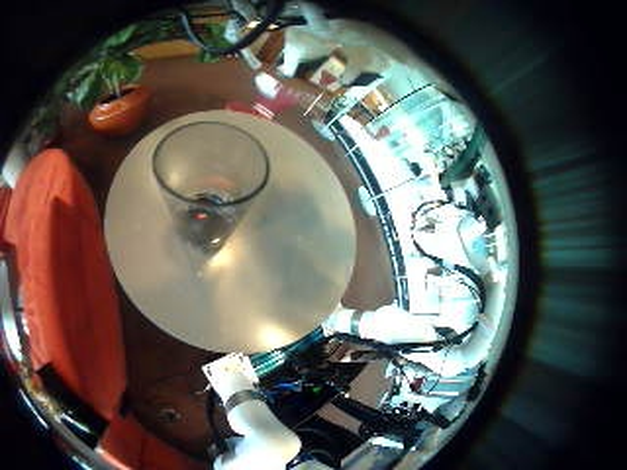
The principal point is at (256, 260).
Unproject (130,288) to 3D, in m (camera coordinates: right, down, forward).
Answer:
(-0.287, 0.065, 0.269)

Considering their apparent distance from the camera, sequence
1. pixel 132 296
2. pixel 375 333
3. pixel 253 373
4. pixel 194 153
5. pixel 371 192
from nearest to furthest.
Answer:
pixel 194 153 < pixel 132 296 < pixel 375 333 < pixel 253 373 < pixel 371 192

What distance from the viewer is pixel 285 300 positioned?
0.405m

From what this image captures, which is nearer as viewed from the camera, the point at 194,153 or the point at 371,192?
the point at 194,153

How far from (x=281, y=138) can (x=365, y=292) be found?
2123mm

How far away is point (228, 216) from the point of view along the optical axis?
16.4 centimetres

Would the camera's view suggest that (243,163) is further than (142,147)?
No

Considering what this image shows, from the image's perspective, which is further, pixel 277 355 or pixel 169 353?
pixel 169 353

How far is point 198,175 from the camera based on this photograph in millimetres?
212

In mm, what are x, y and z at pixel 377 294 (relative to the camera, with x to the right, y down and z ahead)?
(1929, 540, 1869)

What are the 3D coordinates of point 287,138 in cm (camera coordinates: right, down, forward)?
(13.9, -54.0, 51.5)

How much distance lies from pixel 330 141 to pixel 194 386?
3957mm

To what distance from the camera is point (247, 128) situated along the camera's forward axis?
0.448 metres

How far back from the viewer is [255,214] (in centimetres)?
40.7

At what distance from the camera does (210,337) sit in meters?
0.321

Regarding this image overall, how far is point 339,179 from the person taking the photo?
1957 millimetres

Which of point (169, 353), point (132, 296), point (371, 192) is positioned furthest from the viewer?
point (371, 192)

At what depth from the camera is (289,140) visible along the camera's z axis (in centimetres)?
51.6

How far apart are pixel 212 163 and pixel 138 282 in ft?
0.975

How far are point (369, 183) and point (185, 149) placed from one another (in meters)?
3.461

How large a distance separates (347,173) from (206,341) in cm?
310.6

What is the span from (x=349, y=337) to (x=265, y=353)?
0.874 ft

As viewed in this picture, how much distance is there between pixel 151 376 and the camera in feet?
2.095
